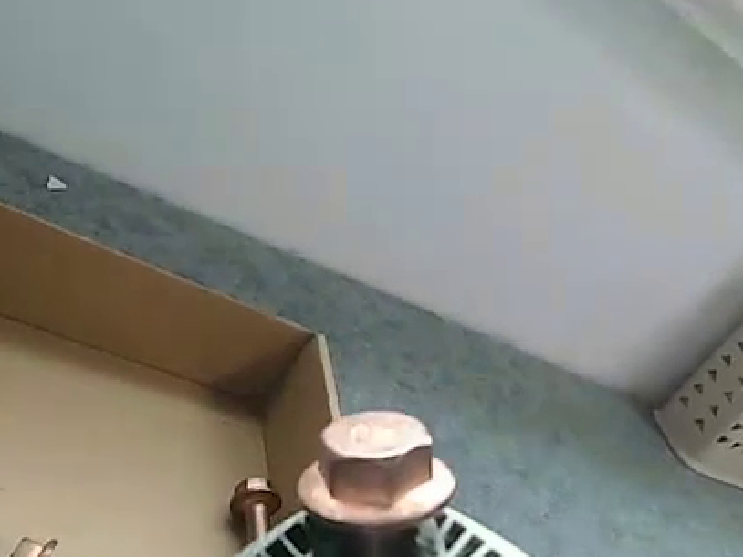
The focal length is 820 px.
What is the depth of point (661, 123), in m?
0.516
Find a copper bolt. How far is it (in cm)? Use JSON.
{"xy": [256, 501], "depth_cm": 32.4}
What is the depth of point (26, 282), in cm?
32.4
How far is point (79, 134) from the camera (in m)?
0.440
